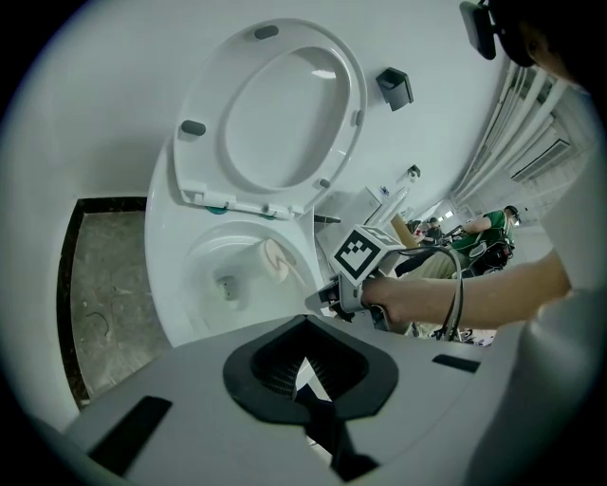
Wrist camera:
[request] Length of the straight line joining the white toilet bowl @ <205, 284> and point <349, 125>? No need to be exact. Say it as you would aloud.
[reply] Twenty inches.
